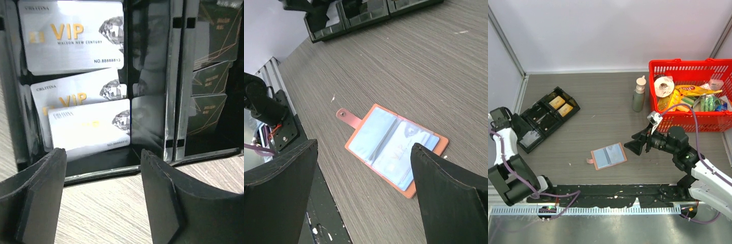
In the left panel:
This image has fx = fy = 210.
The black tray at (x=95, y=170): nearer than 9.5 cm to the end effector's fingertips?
yes
